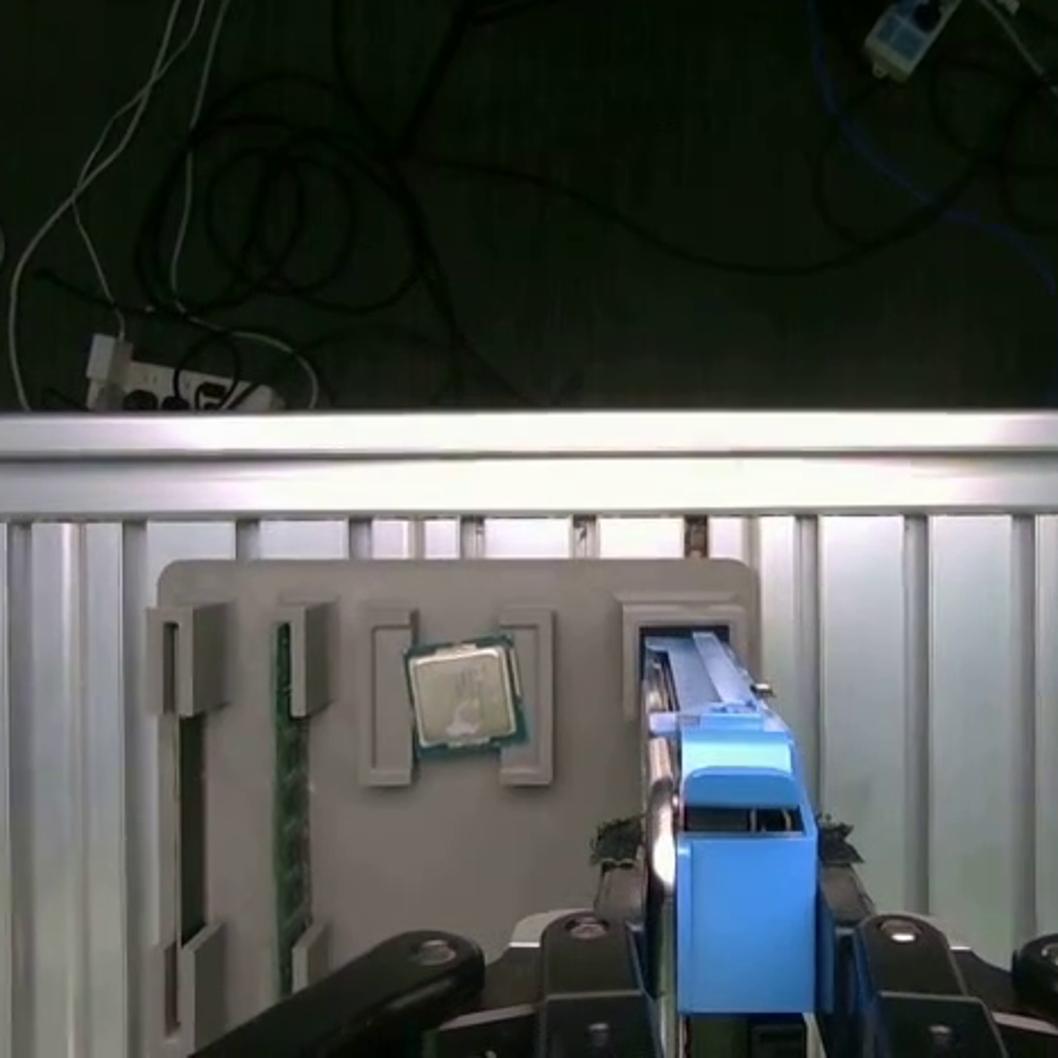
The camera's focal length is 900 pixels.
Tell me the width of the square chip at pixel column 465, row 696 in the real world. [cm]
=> 4 cm
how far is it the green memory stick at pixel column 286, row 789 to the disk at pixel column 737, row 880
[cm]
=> 21 cm
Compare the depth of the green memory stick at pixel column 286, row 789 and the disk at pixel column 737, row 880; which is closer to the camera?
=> the disk
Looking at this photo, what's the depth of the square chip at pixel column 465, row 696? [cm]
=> 30 cm
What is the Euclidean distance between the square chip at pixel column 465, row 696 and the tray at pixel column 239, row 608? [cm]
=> 8 cm
